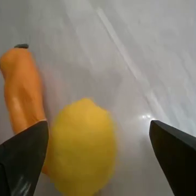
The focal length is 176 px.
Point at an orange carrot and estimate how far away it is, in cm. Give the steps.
Position in the image: (22, 93)
Edges: (4, 92), (42, 86)
Size in the image = sqrt((42 - 4)^2 + (92 - 86)^2) = 38 px
Real size: about 3.4 cm
Distance = focal length * real size / size in the image = 176 * 3.4 / 38 = 15.7 cm
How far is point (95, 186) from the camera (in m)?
0.114
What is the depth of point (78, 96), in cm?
16.9
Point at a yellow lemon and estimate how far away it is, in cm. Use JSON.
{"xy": [80, 144], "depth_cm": 11.0}
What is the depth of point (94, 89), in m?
0.167
